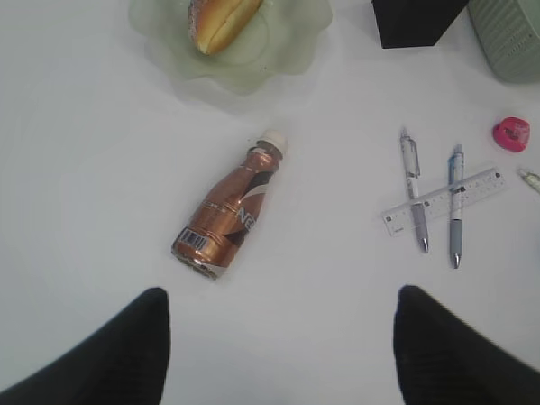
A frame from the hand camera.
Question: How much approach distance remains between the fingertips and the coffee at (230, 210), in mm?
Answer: About 290 millimeters, forward only.

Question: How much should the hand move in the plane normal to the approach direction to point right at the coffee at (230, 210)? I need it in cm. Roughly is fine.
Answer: Shift 5 centimeters left and 9 centimeters down.

